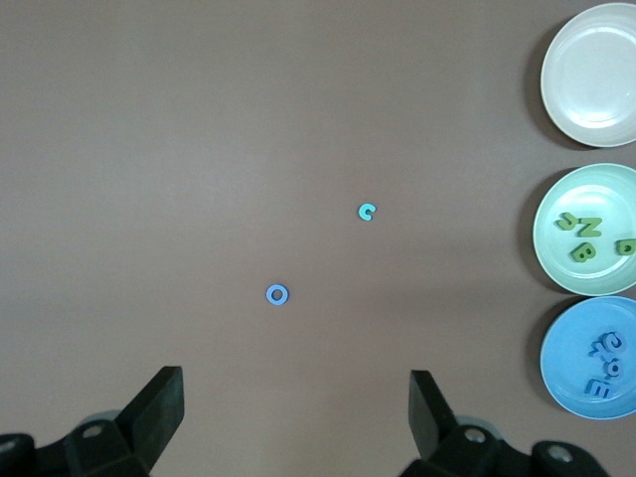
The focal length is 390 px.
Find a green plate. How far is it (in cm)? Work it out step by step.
Position in the image: (583, 233)
Edges: (584, 167), (584, 294)
Size in the image = 294 - 167 = 127 px
Actual size ≈ 19.3 cm
Distance from the camera = focal length * actual size / size in the image = 390 * 19.3 / 127 = 59.3 cm
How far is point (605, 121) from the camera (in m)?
0.574
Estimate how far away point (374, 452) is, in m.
0.632
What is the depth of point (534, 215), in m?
0.593
